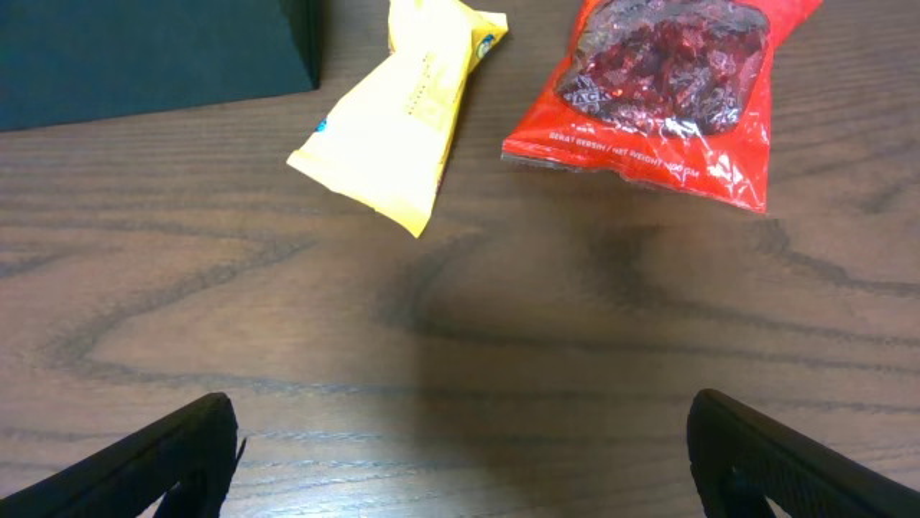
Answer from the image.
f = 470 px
(1) Which way across the photo must the small yellow packet at (371, 153) be dragged so that it reaches the red berry bag at (650, 110)? Choose right or left.
A) right
B) left
Solution: A
(2) Considering only down and up in the image, which one brings the gripper closer to the small yellow packet at (371, 153)?
A) down
B) up
Solution: B
